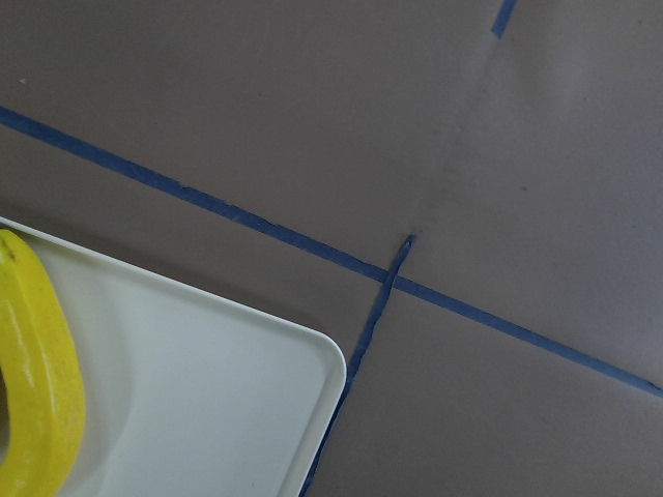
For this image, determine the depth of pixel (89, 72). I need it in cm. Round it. about 30 cm
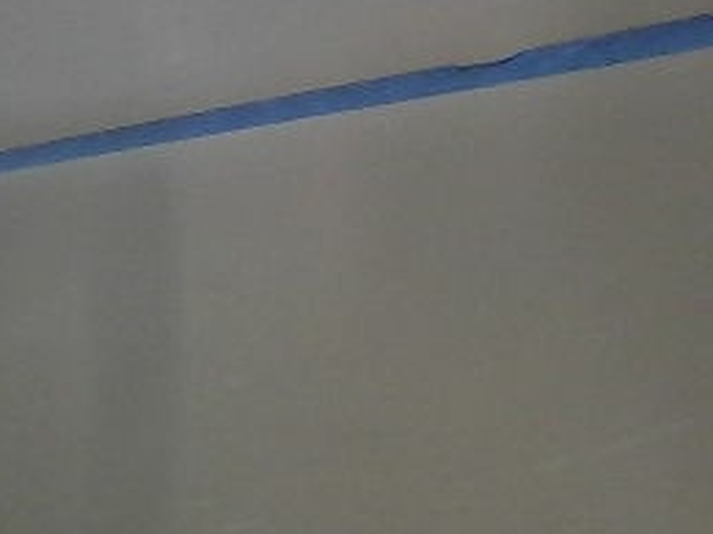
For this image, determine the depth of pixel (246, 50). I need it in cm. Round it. about 47 cm
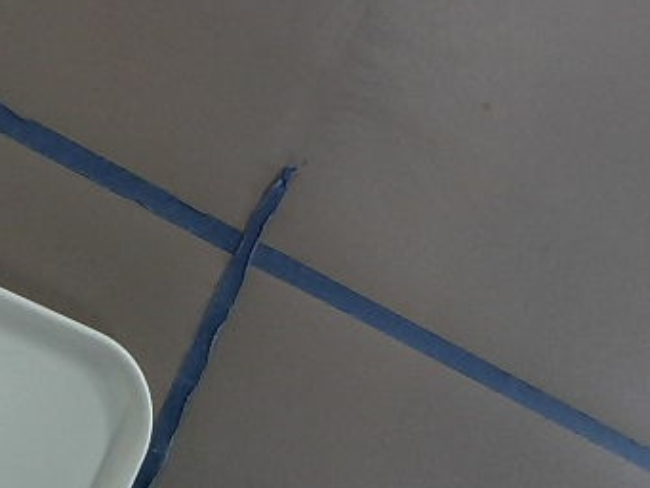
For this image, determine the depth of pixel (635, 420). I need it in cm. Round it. about 44 cm
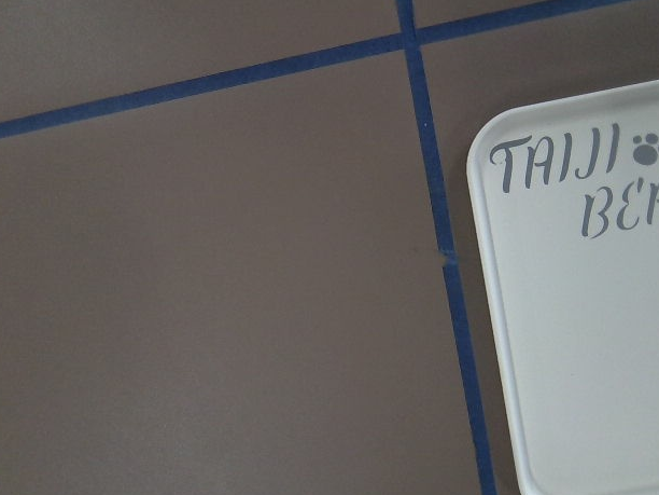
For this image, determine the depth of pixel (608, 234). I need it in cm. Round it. about 31 cm
